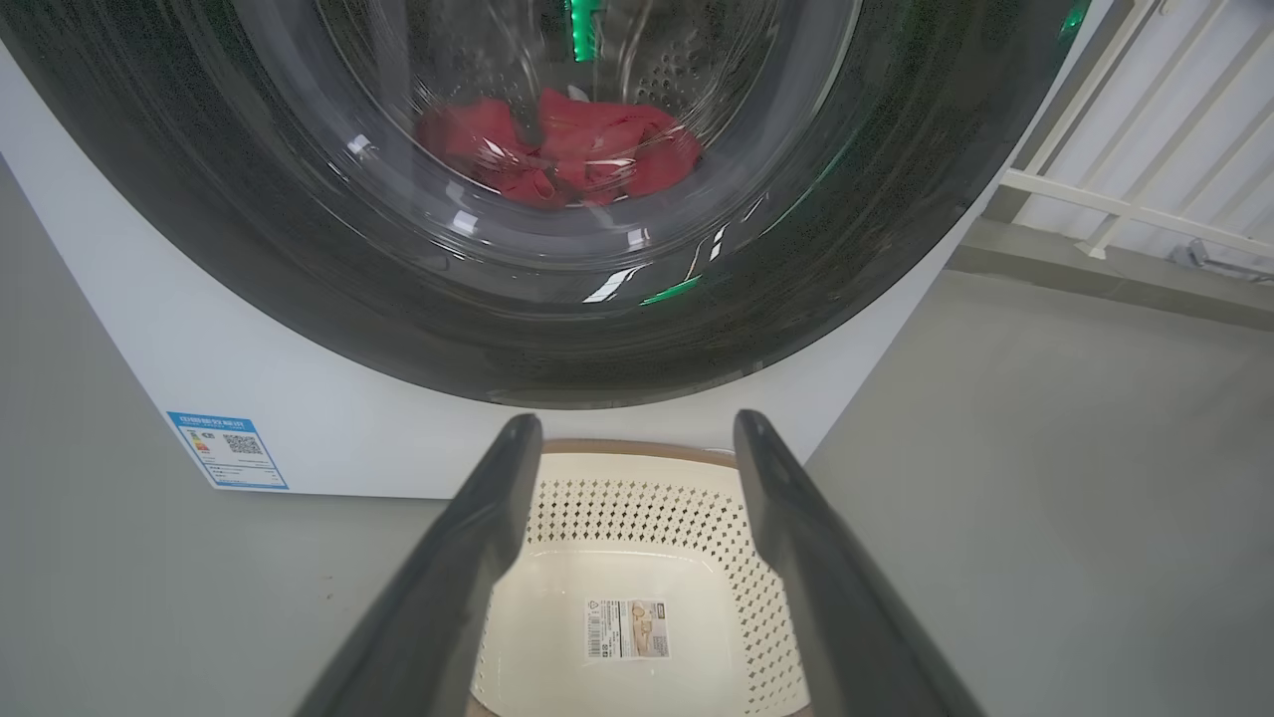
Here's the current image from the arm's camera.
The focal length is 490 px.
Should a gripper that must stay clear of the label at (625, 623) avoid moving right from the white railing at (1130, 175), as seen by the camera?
No

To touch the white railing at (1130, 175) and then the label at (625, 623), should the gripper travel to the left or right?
Left

